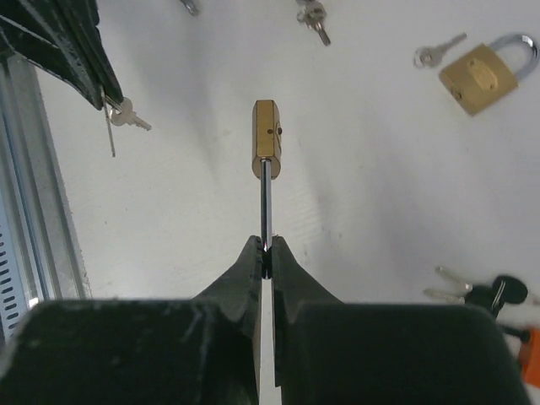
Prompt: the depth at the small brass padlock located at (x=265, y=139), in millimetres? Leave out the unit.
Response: 134

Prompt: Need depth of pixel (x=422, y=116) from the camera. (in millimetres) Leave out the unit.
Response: 295

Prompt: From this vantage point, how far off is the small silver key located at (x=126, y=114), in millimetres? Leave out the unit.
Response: 214

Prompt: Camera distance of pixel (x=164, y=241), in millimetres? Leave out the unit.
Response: 340

